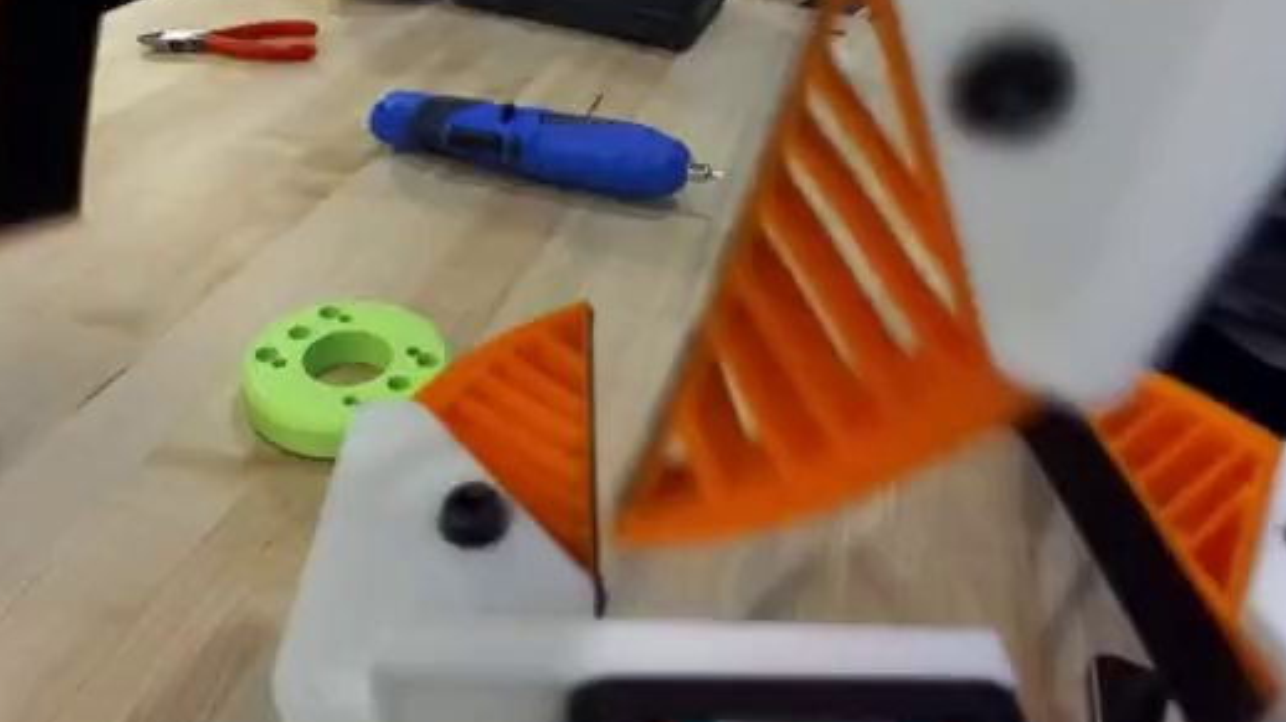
Question: Quick check: width of the blue pen-shaped screwdriver in centimetres?
Answer: 4.4

Question: I'd like the distance from the camera to the blue pen-shaped screwdriver. (in centimetres)
Answer: 55.7

Question: Quick question, how long is the blue pen-shaped screwdriver in centimetres?
Answer: 23.1

Question: need distance the blue pen-shaped screwdriver at x=522, y=142 to the bright green holed disc at x=338, y=373
(in centimetres)
Answer: 20.9

